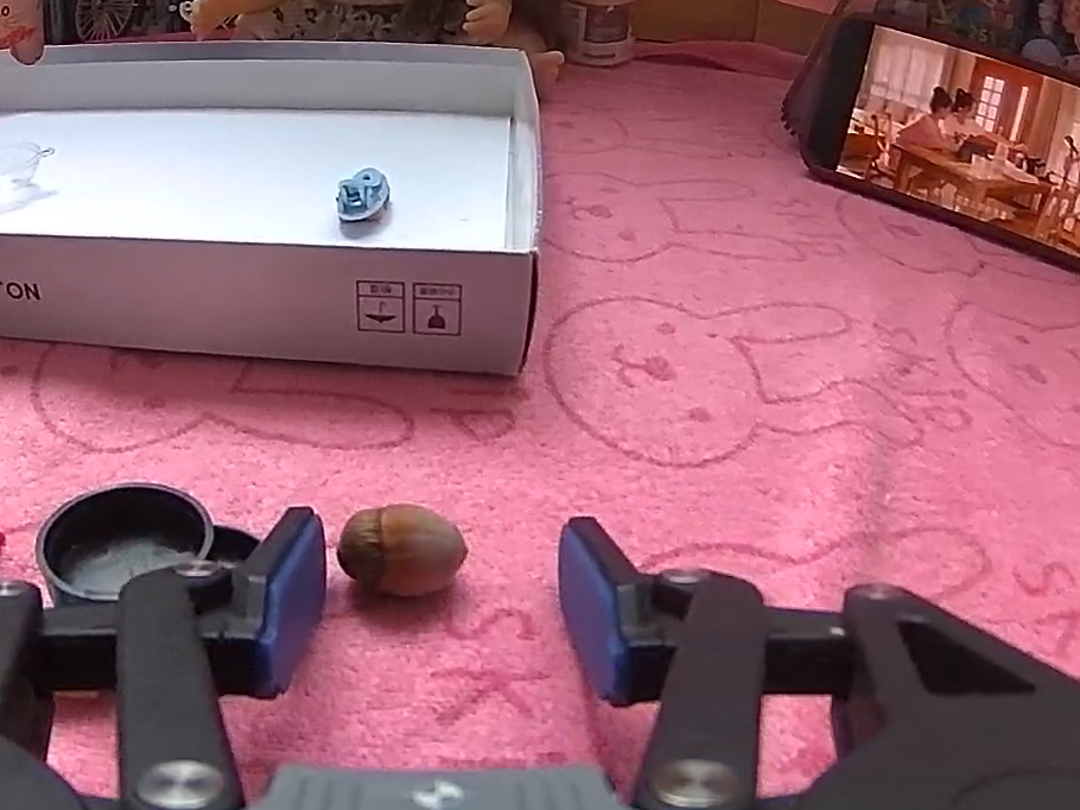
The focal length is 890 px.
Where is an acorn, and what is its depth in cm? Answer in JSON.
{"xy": [402, 549], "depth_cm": 16.2}
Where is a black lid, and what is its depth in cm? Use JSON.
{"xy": [127, 543], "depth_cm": 14.7}
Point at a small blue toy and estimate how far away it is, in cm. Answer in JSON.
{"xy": [361, 198], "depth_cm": 30.1}
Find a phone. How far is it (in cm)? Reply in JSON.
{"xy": [993, 157], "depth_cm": 32.4}
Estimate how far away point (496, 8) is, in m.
0.433
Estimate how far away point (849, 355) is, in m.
0.245
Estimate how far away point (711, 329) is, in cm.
25.6
